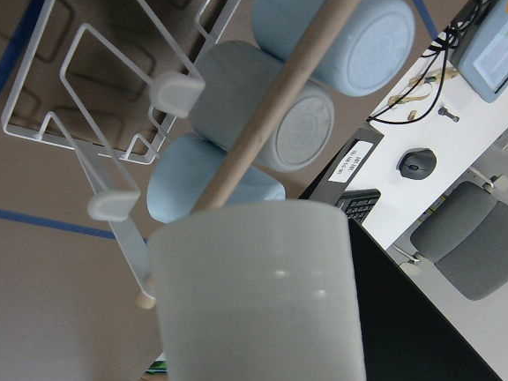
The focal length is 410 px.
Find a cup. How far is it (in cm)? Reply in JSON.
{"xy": [257, 311], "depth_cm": 10.9}
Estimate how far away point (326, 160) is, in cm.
55.8
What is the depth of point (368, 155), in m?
0.672
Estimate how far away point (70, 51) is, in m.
0.296
